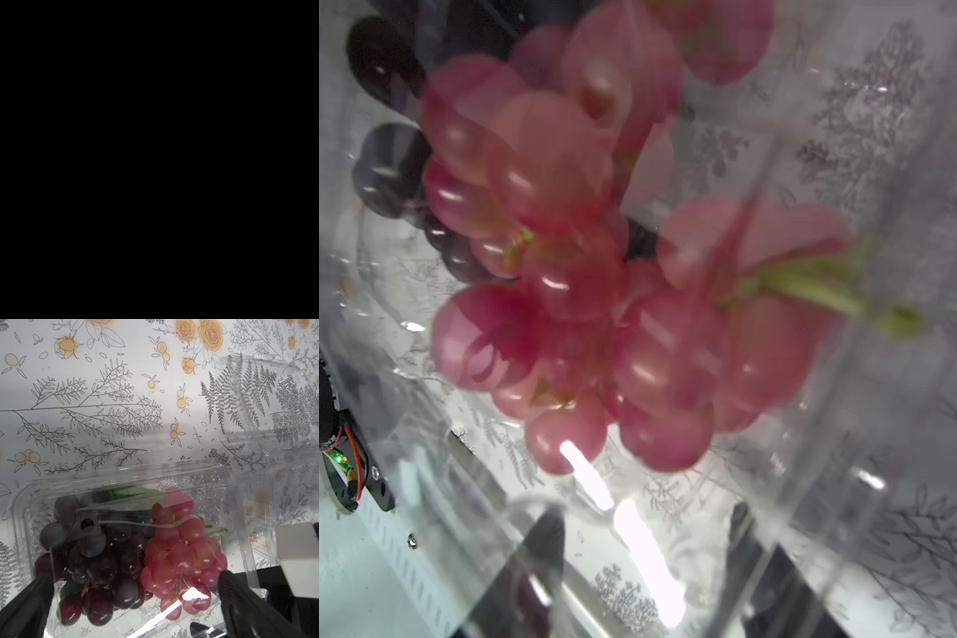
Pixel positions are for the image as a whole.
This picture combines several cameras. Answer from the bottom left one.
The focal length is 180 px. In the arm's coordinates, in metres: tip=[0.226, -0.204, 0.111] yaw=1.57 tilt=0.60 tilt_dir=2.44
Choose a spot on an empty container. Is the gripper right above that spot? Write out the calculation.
Empty container: pixel (295, 402)
Where the gripper would land: (95, 528)
Gap right in the image ≈ 0.335 m
Gap up in the image ≈ 0.164 m
Image right, in the arm's axes = (cos(yaw), sin(yaw)) = (cos(1.57), sin(1.57)) = (0.001, 1.000)
Image up, in the arm's axes = (-sin(yaw), cos(yaw)) = (-1.000, 0.001)
Move = gap right * image right + gap up * image up = 0.335 * (0.001, 1.000) + 0.164 * (-1.000, 0.001) = (-0.164, 0.335) m
Goal = tip + move = (0.226, -0.204) + (-0.164, 0.335) = (0.062, 0.131) m
Length of the move = sqrt((-0.164)^2 + 0.335^2) = 0.373 m
Lined up (within 0.02 m)? 0.373 >= 0.02, so no
